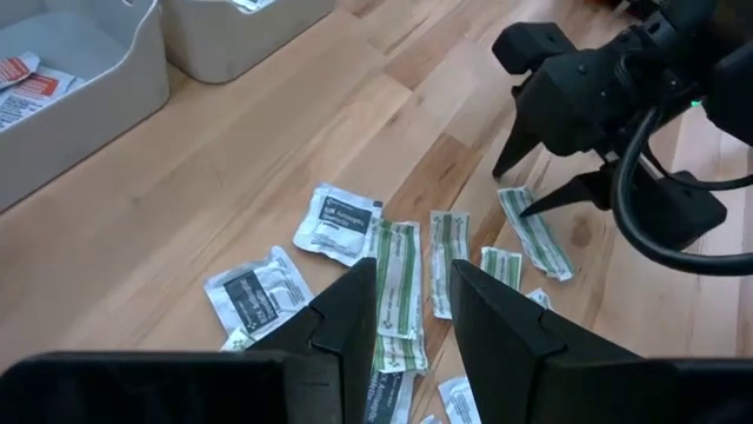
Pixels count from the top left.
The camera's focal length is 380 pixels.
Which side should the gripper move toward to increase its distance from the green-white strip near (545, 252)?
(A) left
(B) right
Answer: A
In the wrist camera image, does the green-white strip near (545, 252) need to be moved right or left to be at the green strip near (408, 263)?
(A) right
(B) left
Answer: B
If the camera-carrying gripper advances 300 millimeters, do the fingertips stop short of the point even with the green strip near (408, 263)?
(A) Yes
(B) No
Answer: B
